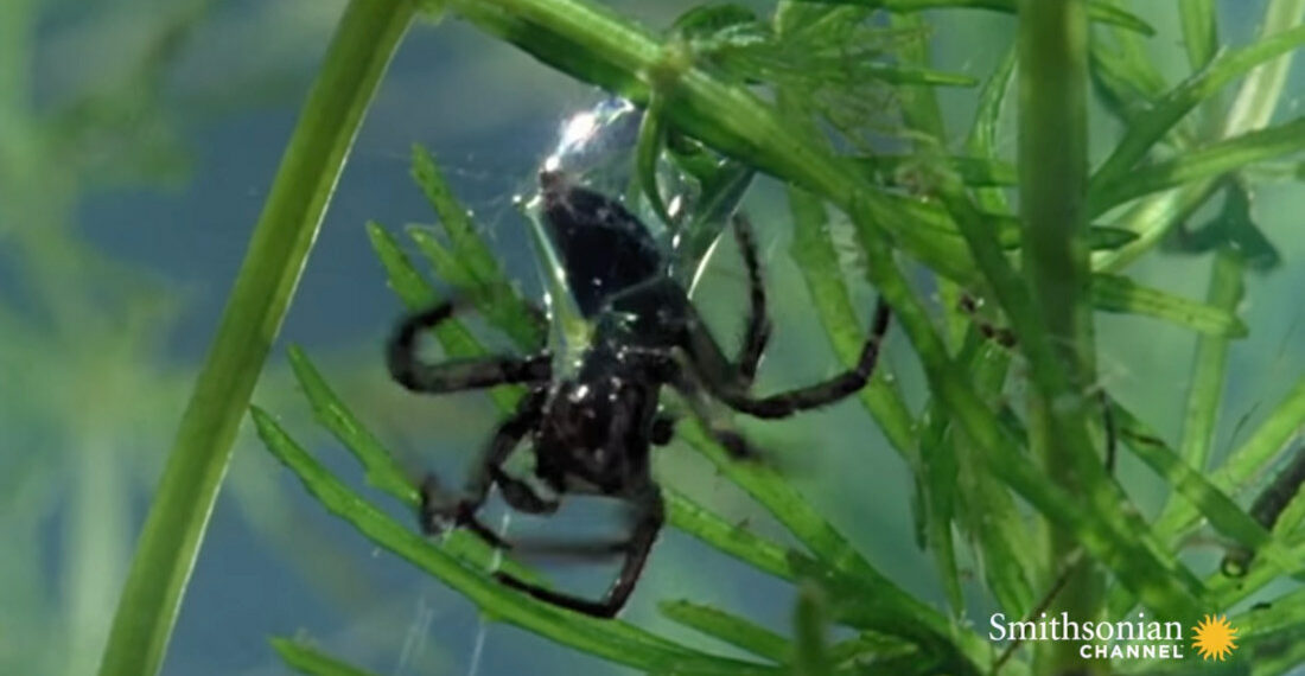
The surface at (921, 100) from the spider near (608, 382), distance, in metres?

The distance from the surface at (921, 100) to the spider near (608, 382) is 0.019 metres.

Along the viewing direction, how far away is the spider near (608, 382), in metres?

The distance between the lens and the spider near (608, 382) is 0.087 metres.

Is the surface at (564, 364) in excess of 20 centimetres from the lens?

No.

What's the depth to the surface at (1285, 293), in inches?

The surface at (1285, 293) has a depth from the camera of 4.1 inches.

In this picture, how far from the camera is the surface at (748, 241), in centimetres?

The surface at (748, 241) is at a depth of 8.6 centimetres.

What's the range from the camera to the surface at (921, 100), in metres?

The surface at (921, 100) sits 0.074 metres from the camera.

